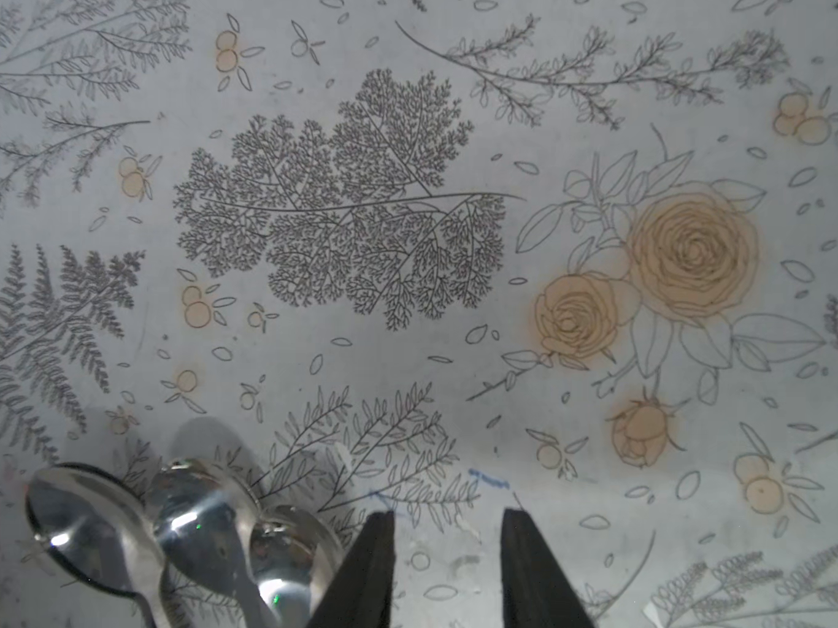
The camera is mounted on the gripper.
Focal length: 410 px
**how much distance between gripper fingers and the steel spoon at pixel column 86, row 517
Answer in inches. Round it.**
5

